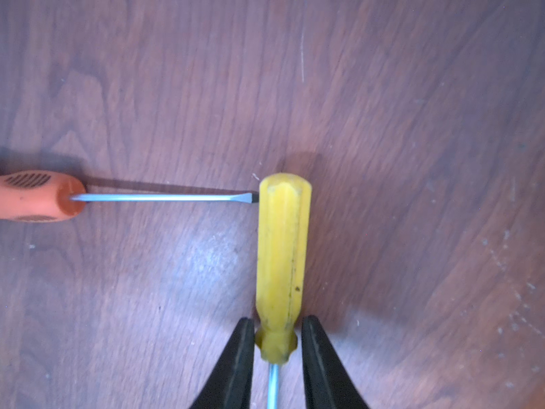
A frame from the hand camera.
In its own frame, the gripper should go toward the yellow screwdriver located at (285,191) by 0cm right and 6cm up.
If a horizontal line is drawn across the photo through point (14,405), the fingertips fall above it.
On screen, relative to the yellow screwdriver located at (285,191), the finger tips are lower.
